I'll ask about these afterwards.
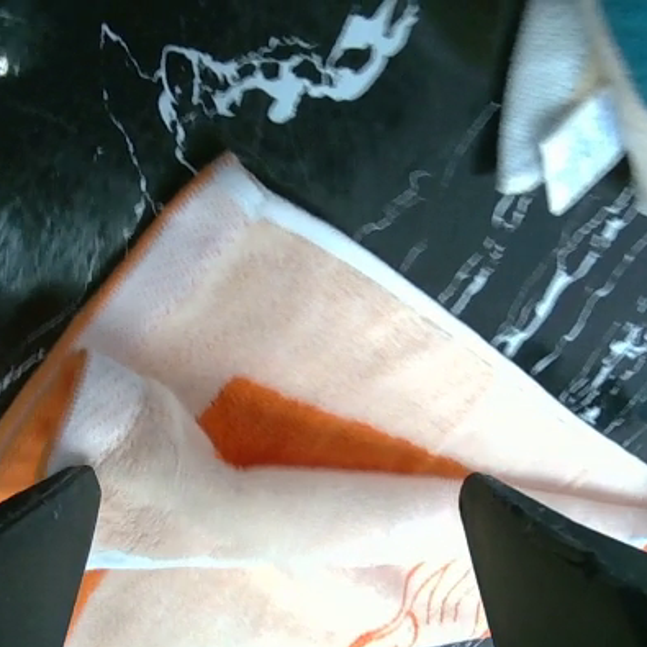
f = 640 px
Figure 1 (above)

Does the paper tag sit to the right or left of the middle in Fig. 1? Right
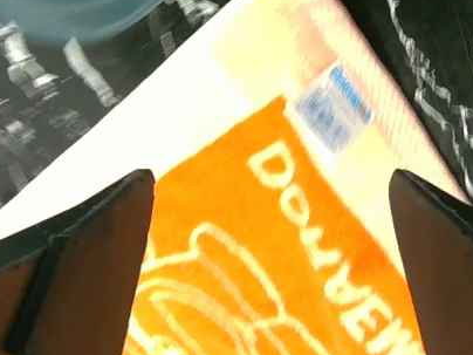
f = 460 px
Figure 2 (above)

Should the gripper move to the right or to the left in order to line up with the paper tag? Right
